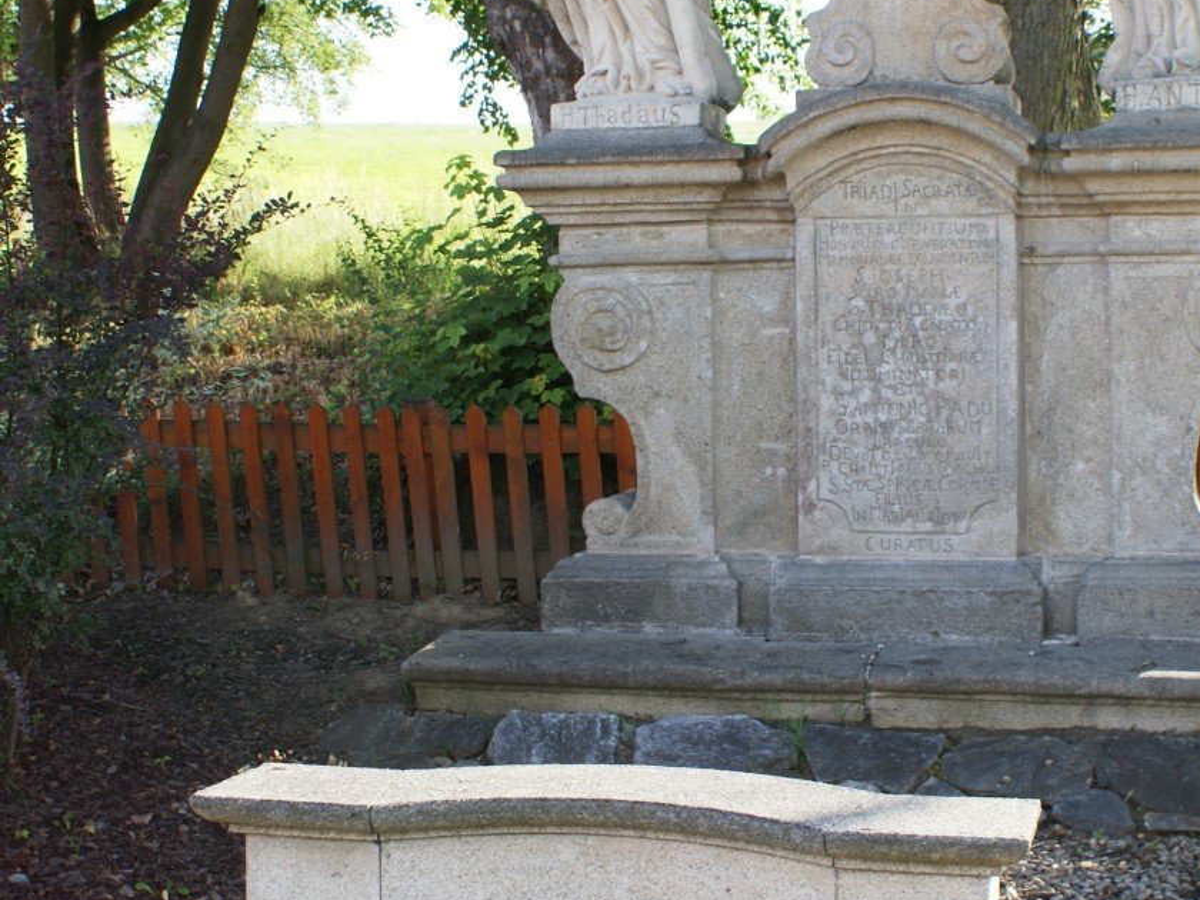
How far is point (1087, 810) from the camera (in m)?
5.668
